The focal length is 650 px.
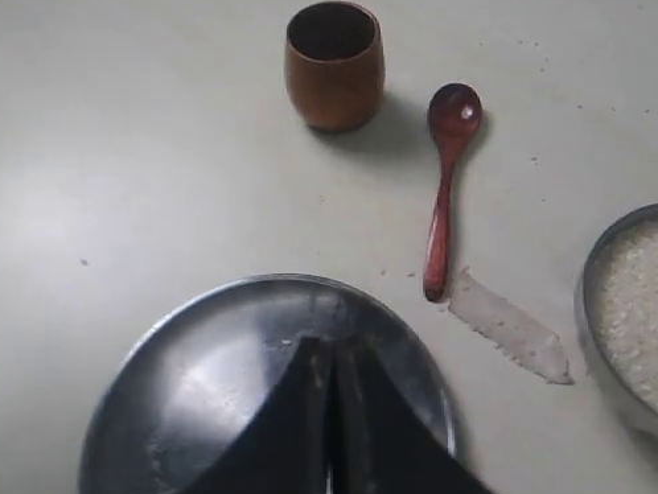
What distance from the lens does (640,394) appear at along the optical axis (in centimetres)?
33.5

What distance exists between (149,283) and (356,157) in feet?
0.573

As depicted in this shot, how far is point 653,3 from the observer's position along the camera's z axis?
567mm

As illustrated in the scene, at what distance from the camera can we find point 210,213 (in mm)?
470

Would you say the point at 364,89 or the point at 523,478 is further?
the point at 364,89

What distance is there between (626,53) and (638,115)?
7.1cm

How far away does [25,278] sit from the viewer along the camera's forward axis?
0.449 meters

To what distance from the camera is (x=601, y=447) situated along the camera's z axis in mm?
375

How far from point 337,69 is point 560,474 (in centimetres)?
28.2

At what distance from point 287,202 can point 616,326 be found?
232 millimetres

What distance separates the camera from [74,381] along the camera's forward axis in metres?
0.408

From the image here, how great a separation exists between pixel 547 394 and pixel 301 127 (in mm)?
264

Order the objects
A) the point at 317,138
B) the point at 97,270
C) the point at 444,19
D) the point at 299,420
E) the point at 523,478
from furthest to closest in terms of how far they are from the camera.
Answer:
the point at 444,19 → the point at 317,138 → the point at 97,270 → the point at 523,478 → the point at 299,420

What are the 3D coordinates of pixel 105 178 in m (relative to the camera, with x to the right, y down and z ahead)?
(-0.169, -0.052, 0.493)

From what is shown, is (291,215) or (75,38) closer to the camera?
(291,215)

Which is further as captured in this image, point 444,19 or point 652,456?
point 444,19

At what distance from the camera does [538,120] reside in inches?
19.78

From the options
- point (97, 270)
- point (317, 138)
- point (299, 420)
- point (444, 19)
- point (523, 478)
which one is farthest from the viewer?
point (444, 19)

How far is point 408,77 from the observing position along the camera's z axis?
1.752 ft

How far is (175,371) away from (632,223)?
284 mm

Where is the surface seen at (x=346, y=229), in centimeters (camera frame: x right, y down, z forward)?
(1.3, -1.3, 45.7)

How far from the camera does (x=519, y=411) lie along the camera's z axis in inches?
15.22

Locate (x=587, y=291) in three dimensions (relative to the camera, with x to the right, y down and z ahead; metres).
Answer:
(0.143, 0.024, 0.362)
